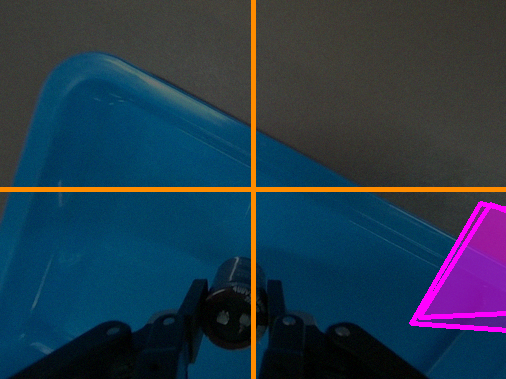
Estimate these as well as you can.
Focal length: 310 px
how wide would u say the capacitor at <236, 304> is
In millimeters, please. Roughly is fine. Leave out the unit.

28

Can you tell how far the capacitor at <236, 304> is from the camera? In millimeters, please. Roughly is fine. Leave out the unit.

134

